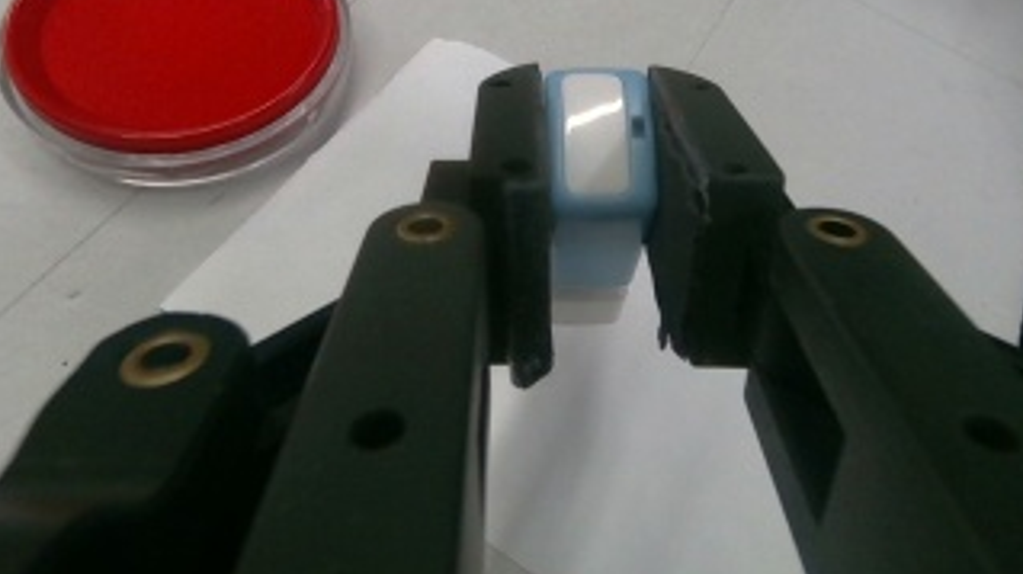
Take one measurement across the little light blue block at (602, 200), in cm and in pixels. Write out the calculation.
Real span ≈ 3.7 cm
Opposite edges: (598, 68), (606, 290)
Span in pixels = √((606 - 598)² + (290 - 68)²) = 222 px
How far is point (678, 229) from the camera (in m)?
0.092
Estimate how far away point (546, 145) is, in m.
0.095
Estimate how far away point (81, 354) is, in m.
0.138
